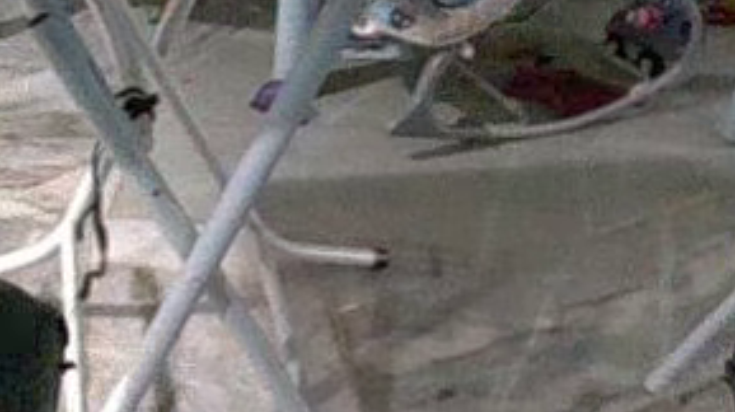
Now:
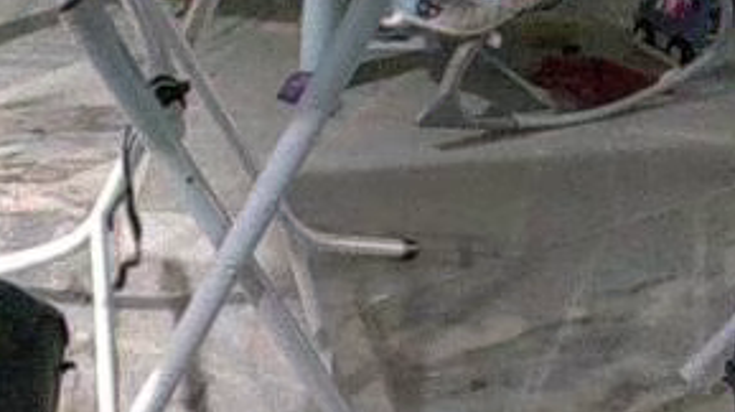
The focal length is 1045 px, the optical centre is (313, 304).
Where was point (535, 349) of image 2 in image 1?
[503, 359]
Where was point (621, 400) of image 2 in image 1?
[587, 410]
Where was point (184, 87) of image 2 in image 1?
[152, 99]
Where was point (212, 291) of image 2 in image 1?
[180, 299]
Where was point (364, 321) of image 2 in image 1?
[334, 330]
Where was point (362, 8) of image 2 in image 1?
[332, 19]
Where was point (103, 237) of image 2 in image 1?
[72, 245]
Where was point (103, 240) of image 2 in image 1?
[72, 247]
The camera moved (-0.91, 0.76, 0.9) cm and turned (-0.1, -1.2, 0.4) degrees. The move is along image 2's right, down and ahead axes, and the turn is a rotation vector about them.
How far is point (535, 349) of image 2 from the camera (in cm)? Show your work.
In image 1: (503, 359)
Lens distortion: small
Corrected for the turn = (503, 359) rotated by (0.1, 1.2, -0.4) degrees = (526, 356)
Parallax in x = 526 − 535 = -9 px, too small to triangulate
Depth by eye ≈ 123.1 cm
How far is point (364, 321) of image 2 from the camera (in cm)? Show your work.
In image 1: (334, 330)
Lens distortion: small
Corrected for the turn = (334, 330) rotated by (0.1, 1.2, -0.4) degrees = (356, 328)
Parallax in x = 356 − 364 = -8 px, too small to triangulate
Depth by eye ≈ 126.3 cm
